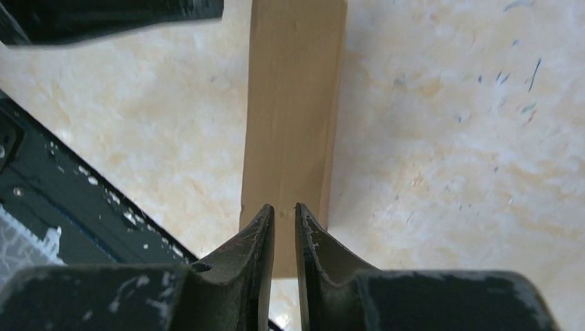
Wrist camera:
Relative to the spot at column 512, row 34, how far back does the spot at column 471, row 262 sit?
3.7 centimeters
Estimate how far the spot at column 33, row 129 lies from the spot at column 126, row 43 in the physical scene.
16.0 centimeters
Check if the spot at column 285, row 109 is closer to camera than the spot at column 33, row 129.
yes
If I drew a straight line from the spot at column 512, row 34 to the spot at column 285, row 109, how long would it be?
19.7 centimeters
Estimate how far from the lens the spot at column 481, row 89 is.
24.2 centimeters
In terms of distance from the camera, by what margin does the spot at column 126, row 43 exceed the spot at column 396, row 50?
4.8 centimeters
